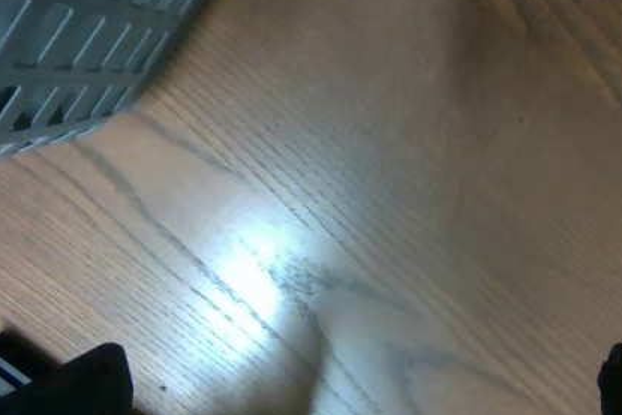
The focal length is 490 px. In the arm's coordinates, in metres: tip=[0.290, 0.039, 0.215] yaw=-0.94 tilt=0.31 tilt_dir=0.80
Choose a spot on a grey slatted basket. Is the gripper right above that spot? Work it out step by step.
Grey slatted basket: at (35, 20)
Where the gripper would land: (377, 201)
Offset right in the image ≈ -0.116 m
Offset up in the image ≈ 0.084 m
Image right, in the arm's axes = (cos(yaw), sin(yaw)) = (cos(-0.94), sin(-0.94)) = (0.590, -0.808)
Image up, in the arm's axes = (-sin(yaw), cos(yaw)) = (0.808, 0.590)
Move = offset right * image right + offset up * image up = -0.116 * (0.590, -0.808) + 0.084 * (0.808, 0.590) = (-0.001, 0.143) m
Goal = tip + move = (0.290, 0.039) + (-0.001, 0.143) = (0.289, 0.182) m
Length of the move = sqrt((-0.001)^2 + 0.143^2) = 0.143 m
Lined up (within 0.02 m)? 0.143 >= 0.02, so no
